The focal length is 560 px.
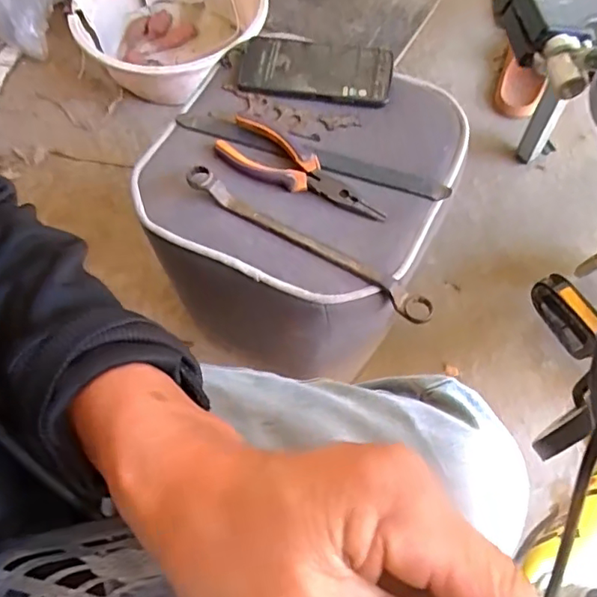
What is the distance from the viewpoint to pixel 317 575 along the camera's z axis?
0.480 feet

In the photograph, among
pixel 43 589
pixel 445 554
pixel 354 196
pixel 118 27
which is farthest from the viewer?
pixel 118 27

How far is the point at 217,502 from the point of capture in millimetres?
164

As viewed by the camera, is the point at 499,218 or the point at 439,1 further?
the point at 439,1

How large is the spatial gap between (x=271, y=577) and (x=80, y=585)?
0.619 ft

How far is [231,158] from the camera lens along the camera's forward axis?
0.565 m

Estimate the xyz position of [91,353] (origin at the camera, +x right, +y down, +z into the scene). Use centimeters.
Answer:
(-8.2, 2.2, 22.0)

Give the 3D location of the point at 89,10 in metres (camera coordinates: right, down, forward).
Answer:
(-0.354, -0.488, 0.958)

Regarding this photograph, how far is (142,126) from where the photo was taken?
3.230 ft

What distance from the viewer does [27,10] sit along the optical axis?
0.925 meters

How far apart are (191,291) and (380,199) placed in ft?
0.713

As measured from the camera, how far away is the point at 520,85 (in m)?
0.965

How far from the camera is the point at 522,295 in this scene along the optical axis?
0.839 meters

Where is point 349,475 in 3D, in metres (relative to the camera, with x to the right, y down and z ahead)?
(0.014, 0.050, 0.156)

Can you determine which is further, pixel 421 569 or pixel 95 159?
pixel 95 159

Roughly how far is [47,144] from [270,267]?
2.300 feet

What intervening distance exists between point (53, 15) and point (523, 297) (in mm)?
950

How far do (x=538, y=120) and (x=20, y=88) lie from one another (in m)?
0.892

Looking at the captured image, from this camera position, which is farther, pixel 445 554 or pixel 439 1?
pixel 439 1

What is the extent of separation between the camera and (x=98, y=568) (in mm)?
276

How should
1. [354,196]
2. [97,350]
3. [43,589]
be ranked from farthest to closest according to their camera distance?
1. [354,196]
2. [43,589]
3. [97,350]

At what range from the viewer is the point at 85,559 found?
0.260m

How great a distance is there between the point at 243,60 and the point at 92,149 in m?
0.470
